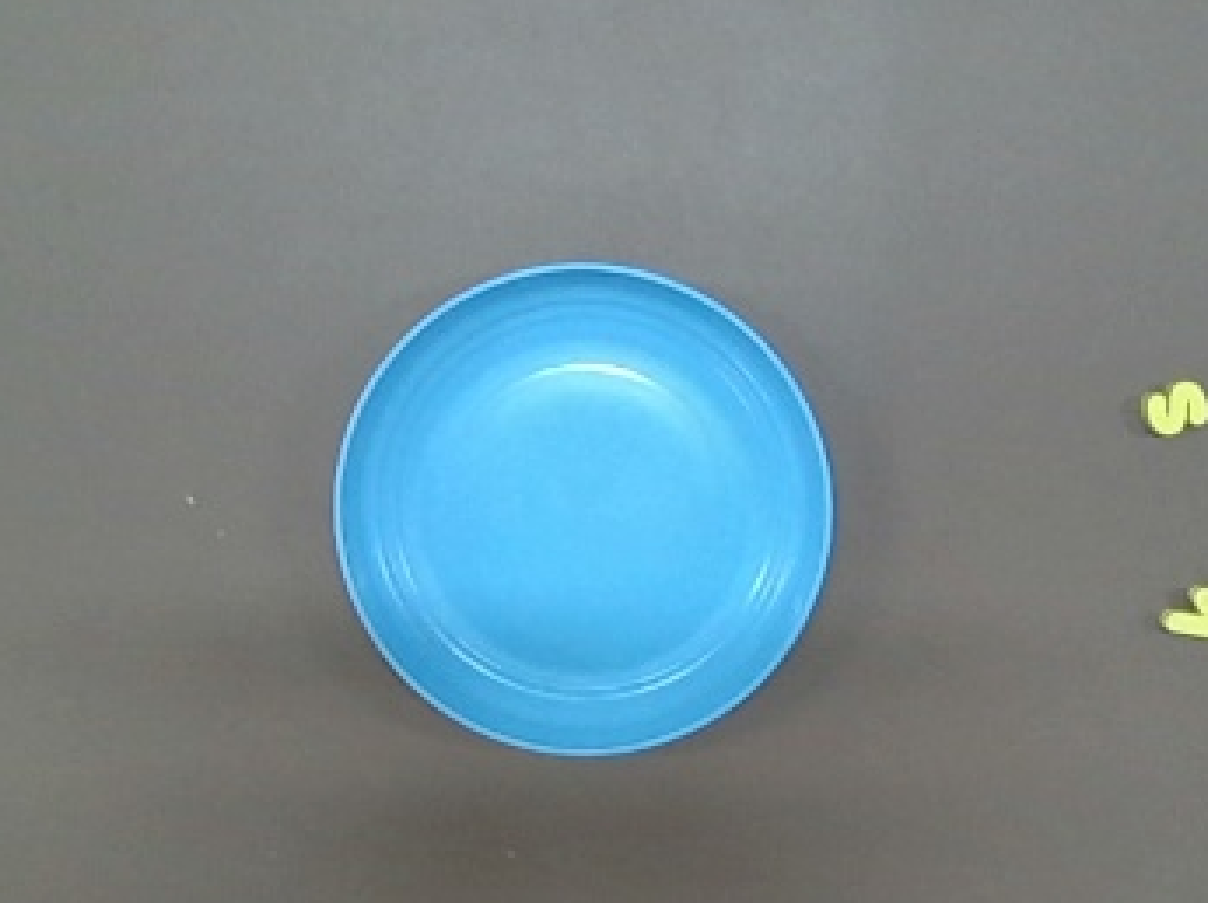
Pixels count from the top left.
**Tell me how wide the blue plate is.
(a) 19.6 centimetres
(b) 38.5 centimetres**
(a) 19.6 centimetres

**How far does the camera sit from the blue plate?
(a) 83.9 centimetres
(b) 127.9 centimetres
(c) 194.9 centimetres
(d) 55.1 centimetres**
(d) 55.1 centimetres

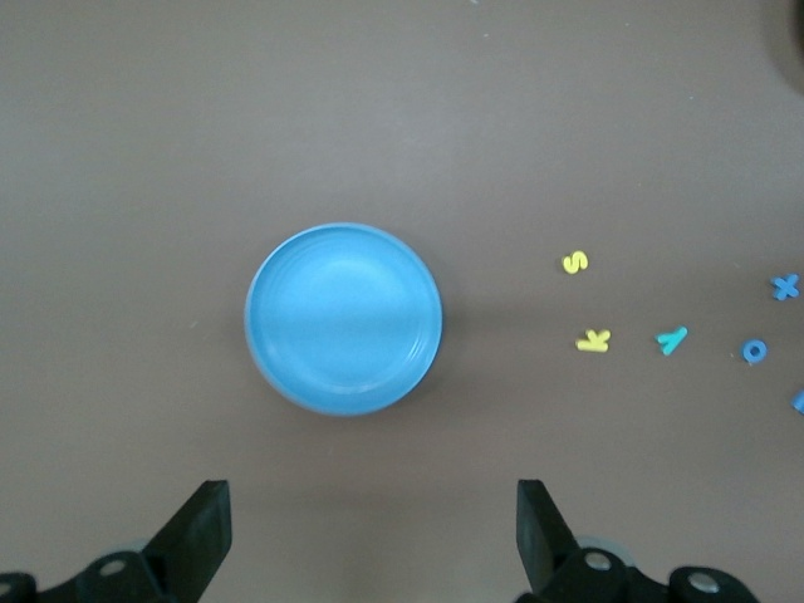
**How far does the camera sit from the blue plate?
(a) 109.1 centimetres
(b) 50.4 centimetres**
(b) 50.4 centimetres

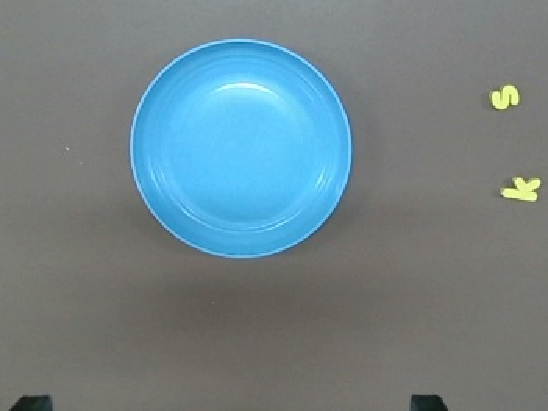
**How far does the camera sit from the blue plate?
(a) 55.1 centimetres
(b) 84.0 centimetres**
(a) 55.1 centimetres

